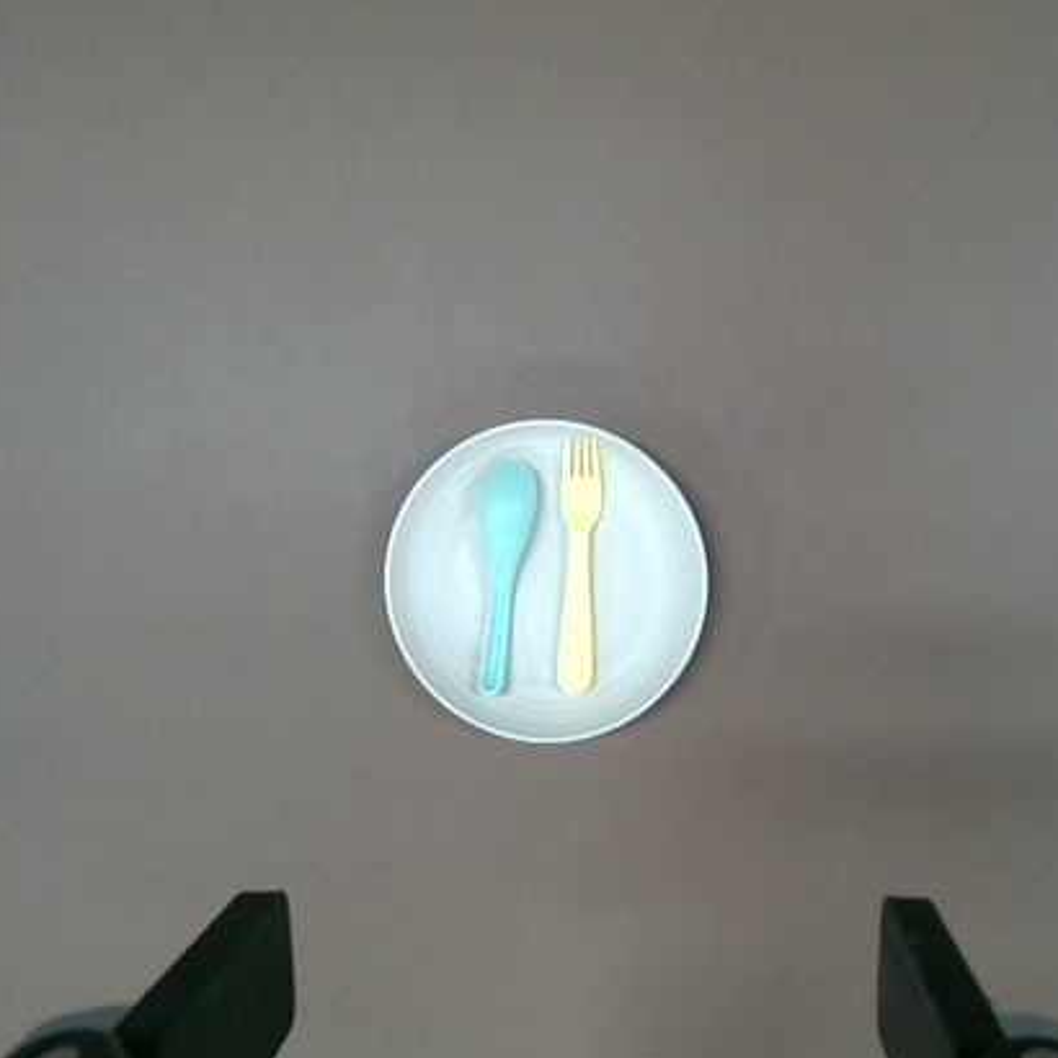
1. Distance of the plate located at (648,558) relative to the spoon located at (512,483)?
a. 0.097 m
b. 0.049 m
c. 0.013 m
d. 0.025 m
a.
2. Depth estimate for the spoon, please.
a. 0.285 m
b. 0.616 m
b.
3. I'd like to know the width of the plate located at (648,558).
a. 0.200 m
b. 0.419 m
a.
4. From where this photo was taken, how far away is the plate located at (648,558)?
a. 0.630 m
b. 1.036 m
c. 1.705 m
a.
